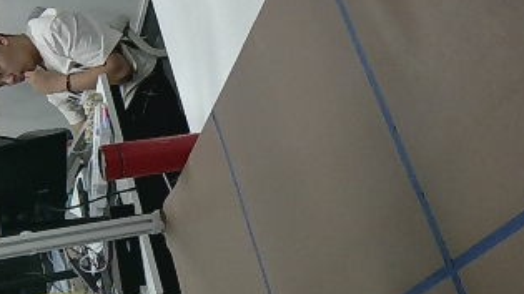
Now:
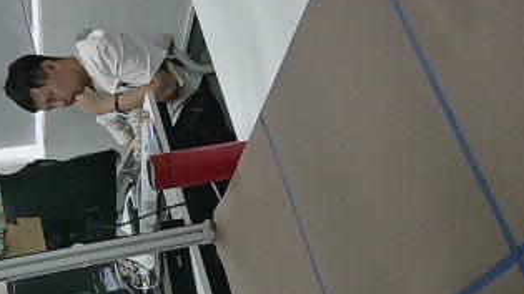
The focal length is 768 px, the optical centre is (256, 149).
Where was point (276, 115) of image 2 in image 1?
[228, 113]
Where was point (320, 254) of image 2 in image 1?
[266, 252]
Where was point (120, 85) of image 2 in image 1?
[73, 66]
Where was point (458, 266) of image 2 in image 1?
[396, 274]
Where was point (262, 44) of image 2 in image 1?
[216, 38]
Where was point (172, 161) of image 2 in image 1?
[123, 153]
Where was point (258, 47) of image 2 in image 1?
[213, 41]
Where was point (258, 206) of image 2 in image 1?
[208, 201]
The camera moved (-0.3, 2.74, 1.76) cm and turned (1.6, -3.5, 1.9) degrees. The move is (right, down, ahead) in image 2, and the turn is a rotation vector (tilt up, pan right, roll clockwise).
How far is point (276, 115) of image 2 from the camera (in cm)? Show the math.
Same point in image 1: (228, 113)
Lens distortion: small
With the camera's turn undone = (228, 113) rotated by (-1.6, 3.5, -1.9) degrees = (274, 135)
Shift in y = 135 − 115 = 20 px
Pixels from centre = 135 − 149 = -14 px
Depth = (focal length × move down − pixels from centre × move ahead) ÷ shift = (768 × 2.74 − (-14) × 1.76) ÷ 20 = (2104.32 − (-24.64)) ÷ 20 = 2128.96 ÷ 20 = 106.4 cm
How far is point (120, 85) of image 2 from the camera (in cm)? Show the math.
Same point in image 1: (73, 66)
Lens distortion: small
With the camera's turn undone = (73, 66) rotated by (-1.6, 3.5, -1.9) degrees = (120, 94)
Shift in y = 94 − 85 = 9 px, too small to triangulate
Depth by eye ≈ 266.4 cm
